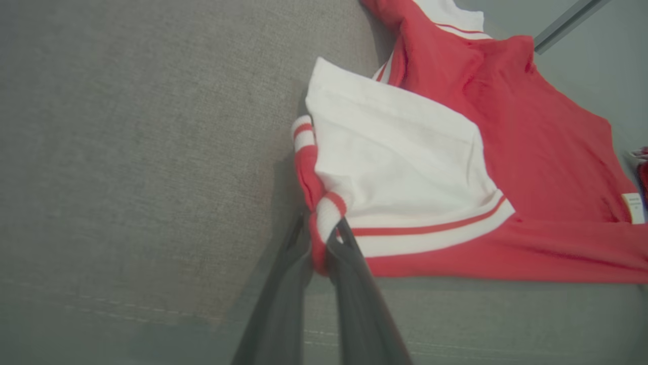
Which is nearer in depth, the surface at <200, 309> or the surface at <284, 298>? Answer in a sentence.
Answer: Between the surface at <200, 309> and the surface at <284, 298>, the one that comes first in depth is the surface at <284, 298>.
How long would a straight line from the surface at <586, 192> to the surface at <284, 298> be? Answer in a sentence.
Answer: The surface at <586, 192> and the surface at <284, 298> sit about 336mm from each other.
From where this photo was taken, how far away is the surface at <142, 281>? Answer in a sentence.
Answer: The camera sees the surface at <142, 281> at a depth of 110mm.
